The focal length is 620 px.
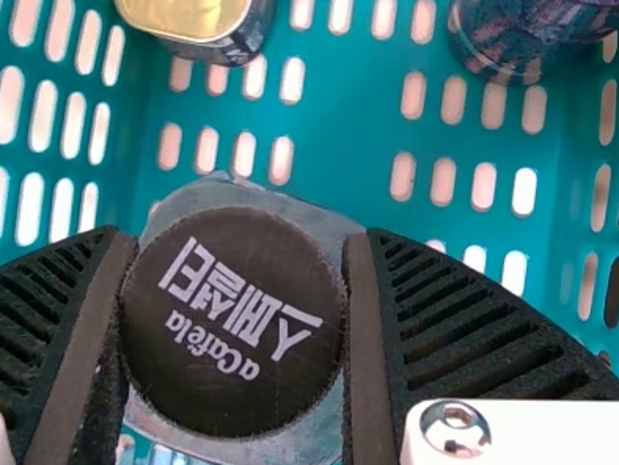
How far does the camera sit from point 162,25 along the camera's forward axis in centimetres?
23.1

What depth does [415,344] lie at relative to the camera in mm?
91

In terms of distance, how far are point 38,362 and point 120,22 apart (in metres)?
0.200

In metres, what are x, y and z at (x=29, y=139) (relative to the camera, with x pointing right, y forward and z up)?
(-0.098, 0.207, 0.032)

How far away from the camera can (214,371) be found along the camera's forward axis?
0.100 metres

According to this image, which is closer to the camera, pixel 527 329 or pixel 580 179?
pixel 527 329

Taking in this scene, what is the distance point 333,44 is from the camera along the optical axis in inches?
10.87

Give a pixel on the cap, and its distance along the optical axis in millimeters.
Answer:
[233, 357], 100 millimeters

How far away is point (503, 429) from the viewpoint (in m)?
0.068

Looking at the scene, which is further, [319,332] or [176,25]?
[176,25]

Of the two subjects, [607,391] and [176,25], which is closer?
[607,391]

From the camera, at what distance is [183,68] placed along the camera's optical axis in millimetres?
280

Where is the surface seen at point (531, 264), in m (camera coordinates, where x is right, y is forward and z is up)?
(0.097, 0.274, -0.014)

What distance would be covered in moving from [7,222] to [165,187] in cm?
8.8

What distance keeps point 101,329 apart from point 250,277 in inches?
0.98

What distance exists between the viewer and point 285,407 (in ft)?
0.330

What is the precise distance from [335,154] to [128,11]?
0.107 meters

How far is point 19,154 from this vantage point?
0.669 feet
